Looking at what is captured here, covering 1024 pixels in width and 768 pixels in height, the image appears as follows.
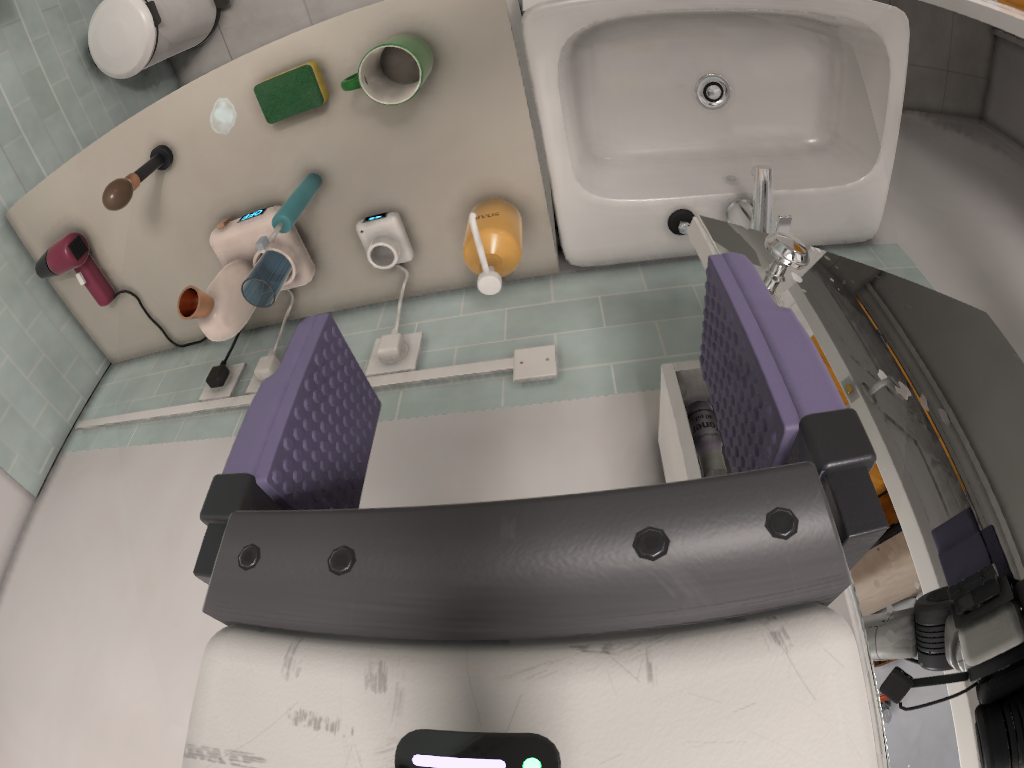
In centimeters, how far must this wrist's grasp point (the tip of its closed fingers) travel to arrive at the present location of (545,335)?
61.0

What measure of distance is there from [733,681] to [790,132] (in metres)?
0.96

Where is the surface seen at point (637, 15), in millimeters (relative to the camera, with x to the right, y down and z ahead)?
(187, -550, 595)

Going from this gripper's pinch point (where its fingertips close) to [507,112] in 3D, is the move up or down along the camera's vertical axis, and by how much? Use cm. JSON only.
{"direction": "up", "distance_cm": 36.4}

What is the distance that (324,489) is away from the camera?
11.0cm

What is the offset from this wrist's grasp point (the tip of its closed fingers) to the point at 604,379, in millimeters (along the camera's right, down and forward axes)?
(119, 6, 525)

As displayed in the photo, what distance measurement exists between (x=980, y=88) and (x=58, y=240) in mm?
2793

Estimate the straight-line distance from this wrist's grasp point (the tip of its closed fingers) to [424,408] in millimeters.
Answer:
570

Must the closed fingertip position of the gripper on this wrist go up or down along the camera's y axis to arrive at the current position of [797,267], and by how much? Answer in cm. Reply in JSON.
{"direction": "up", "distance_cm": 6.4}

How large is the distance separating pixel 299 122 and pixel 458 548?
0.76 m

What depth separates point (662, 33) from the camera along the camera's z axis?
63.2cm

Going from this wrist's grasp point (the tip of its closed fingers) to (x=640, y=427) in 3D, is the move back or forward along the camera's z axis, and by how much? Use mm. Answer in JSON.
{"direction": "forward", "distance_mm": 462}

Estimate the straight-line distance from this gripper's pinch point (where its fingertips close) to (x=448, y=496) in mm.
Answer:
480

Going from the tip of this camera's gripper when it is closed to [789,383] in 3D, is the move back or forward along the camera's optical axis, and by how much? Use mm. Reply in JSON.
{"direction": "back", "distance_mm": 51}

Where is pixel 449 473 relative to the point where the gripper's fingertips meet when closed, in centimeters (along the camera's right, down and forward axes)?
(-7.9, 12.1, 47.3)

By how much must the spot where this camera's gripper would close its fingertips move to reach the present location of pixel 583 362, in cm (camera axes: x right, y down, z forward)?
(9.5, -1.7, 55.3)

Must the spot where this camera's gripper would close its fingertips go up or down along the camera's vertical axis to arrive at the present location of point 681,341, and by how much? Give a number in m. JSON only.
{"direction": "up", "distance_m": 0.047}

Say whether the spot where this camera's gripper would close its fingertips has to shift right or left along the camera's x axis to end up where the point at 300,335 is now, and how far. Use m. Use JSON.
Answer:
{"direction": "left", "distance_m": 0.056}

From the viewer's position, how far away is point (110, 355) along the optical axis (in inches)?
38.80

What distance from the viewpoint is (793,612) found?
0.05 m
